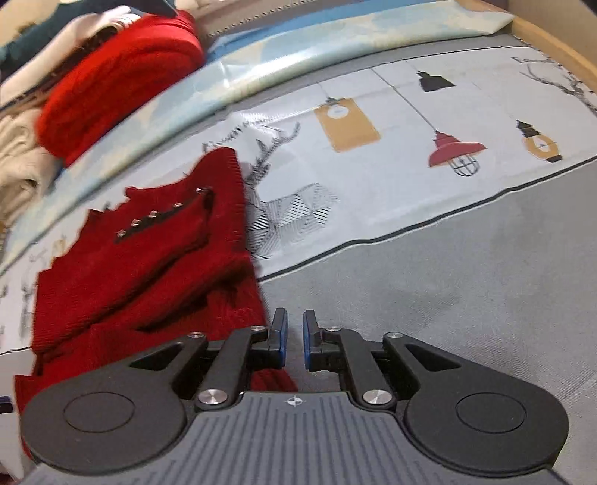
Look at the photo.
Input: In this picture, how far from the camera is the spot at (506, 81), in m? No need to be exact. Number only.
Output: 0.30
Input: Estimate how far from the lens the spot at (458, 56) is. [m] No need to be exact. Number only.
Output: 0.36
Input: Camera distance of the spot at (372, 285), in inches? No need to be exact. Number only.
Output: 9
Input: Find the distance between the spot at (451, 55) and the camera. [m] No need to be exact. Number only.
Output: 0.37
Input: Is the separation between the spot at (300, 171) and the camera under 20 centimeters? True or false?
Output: false
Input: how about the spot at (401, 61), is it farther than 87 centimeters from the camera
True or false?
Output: false
